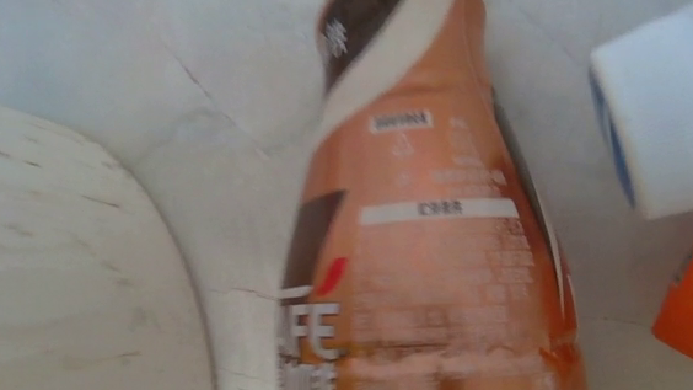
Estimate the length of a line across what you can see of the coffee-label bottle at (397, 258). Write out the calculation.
Physical size ≈ 4.7 cm
Edges: (287, 263), (559, 251)
Size in the image = √((559 - 287)² + (263 - 251)²) = 272 px
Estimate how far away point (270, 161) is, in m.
0.149
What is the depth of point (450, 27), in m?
0.090
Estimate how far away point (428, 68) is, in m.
0.088
